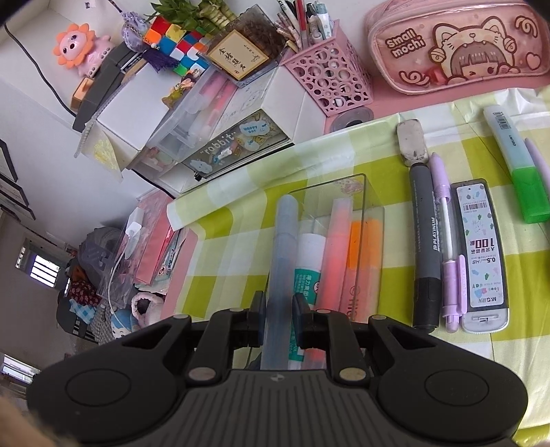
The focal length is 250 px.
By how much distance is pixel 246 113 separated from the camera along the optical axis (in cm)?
22.9

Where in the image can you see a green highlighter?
[516,165]

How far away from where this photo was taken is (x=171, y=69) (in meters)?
0.263

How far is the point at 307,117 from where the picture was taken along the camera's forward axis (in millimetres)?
268

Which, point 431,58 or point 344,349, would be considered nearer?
point 344,349

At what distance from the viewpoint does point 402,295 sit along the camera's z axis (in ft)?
0.517

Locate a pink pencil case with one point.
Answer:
[457,52]

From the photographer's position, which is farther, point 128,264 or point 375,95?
point 128,264

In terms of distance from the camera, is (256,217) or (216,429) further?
(256,217)

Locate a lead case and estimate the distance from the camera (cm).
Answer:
(481,261), 12.6 cm

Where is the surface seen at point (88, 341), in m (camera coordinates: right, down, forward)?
(-2.584, 1.413, 2.605)

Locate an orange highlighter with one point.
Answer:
[364, 248]

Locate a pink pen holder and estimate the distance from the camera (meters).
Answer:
(330, 79), 0.251 meters

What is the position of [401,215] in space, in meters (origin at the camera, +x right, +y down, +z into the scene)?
(0.099, -0.019, 0.185)

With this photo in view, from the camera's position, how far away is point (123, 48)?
234 mm

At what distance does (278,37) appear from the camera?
0.248 meters

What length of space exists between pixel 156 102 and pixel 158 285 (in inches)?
17.01

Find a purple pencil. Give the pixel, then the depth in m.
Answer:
[447,254], 0.142 m

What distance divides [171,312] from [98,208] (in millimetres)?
890

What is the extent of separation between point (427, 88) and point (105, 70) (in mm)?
391

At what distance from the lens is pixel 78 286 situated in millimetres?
2075

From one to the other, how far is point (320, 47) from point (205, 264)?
0.992ft

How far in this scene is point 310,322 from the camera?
0.095m
